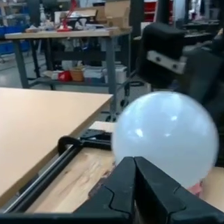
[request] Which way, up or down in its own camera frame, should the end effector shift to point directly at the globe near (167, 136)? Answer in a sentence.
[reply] To be aimed dead at the globe near (167, 136), I should move in my camera view up.
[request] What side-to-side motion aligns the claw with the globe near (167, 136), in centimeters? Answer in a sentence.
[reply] With respect to the gripper tips, the lateral displacement of the globe near (167, 136) is 1.6 cm to the right.
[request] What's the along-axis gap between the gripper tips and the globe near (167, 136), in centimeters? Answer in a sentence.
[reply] The gripper's remaining advance to be level with the globe near (167, 136) is 0.8 cm.
